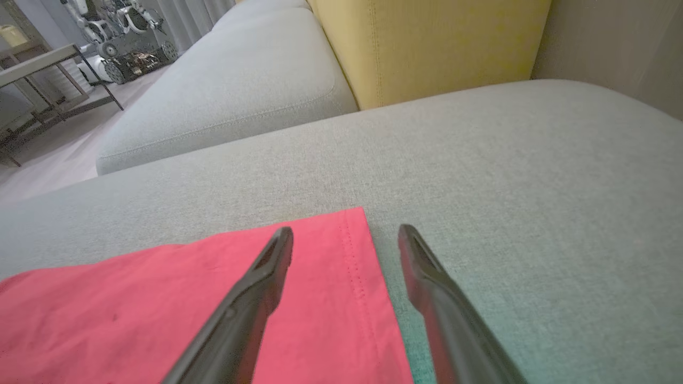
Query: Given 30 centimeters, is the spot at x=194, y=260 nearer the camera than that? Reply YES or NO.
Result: YES
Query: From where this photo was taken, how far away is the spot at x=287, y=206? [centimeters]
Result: approximately 21.7 centimeters
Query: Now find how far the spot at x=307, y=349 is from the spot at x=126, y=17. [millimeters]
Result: approximately 3606 millimeters
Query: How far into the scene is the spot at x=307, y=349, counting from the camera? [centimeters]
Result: approximately 12.7 centimeters
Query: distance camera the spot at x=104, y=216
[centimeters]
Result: approximately 26.5 centimeters
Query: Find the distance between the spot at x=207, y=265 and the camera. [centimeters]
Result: approximately 16.7 centimeters
